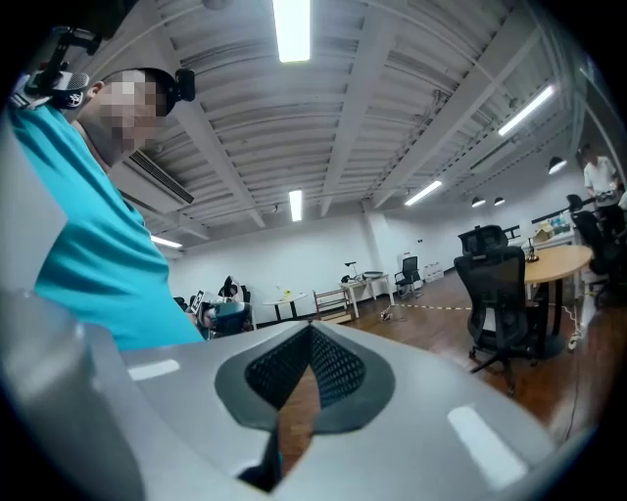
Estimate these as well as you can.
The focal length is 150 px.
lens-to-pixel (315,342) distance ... 0.096 m
